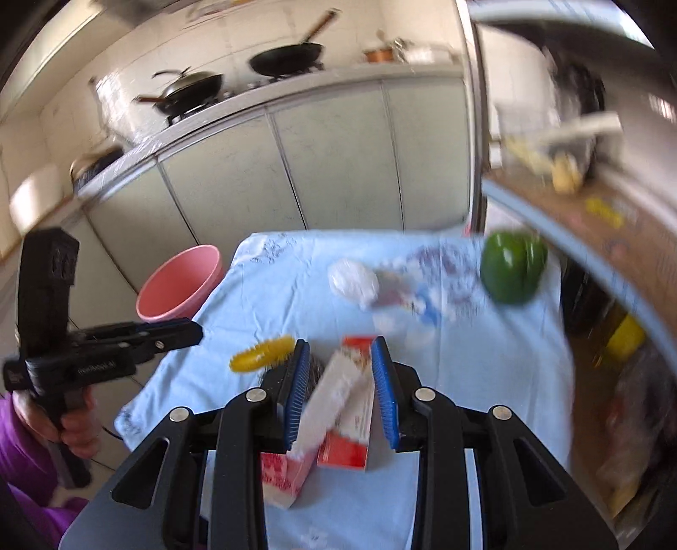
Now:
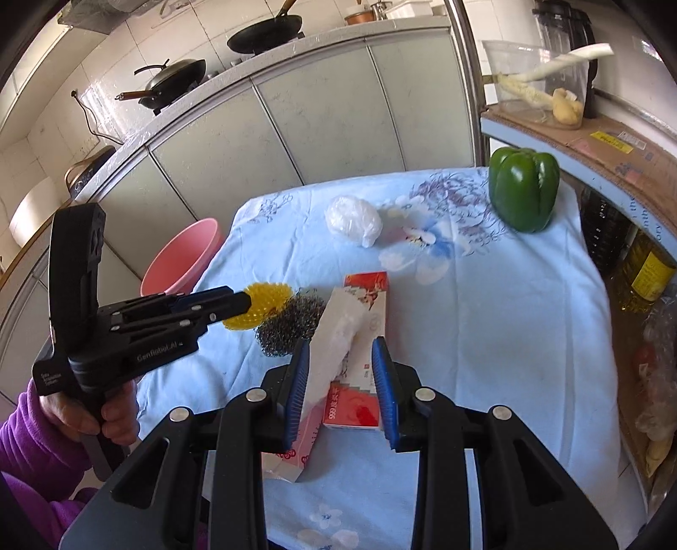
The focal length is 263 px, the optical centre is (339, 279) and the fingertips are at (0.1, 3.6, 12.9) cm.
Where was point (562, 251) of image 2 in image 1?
[538, 325]
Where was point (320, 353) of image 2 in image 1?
[319, 406]
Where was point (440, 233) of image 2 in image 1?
[430, 301]
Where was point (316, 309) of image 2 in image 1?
[316, 367]
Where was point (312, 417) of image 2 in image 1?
[307, 458]
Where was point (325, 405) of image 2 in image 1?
[318, 449]
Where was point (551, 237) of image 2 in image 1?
[531, 312]
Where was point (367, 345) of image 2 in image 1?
[359, 402]
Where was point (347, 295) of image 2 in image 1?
[344, 358]
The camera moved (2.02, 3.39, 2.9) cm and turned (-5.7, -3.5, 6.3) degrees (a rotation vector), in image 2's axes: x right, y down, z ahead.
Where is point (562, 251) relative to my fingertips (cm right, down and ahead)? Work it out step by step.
In image 1: (538, 325)
Lens distortion: too large to triangulate
Estimated depth ≈ 19.0 cm
Right of the camera ≈ 22.3 cm
Down from the camera ≈ -2.8 cm
Offset = (right, down, depth) - fingertips = (22.3, -2.8, 19.0) - (0.1, 3.6, 12.9) = (22.2, -6.4, 6.1) cm
Between the fingers? no
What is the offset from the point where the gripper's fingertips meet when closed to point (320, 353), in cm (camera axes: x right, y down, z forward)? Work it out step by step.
In image 1: (319, 406)
Lens distortion: small
Without the rotation = (319, 406) rotated by (5.7, 3.5, -6.3) degrees = (348, 376)
Parallax in x = 348 - 320 = 28 px
Pixels from centre = 348 - 339 = 9 px
Depth = (focal length * move right - pixels from centre * move ahead) / parallax = (263 * 2.02 - 9 * 2.9) / 28 = (531.26 - 26.1) / 28 = 505.16 / 28 = 18.0 cm
Right of the camera ≈ -1.3 cm
Down from the camera ≈ 5.3 cm
Offset = (right, down, depth) - fingertips = (-1.3, 5.3, 18.0) - (0.1, 3.6, 12.9) = (-1.4, 1.7, 5.1) cm
Between the fingers? no
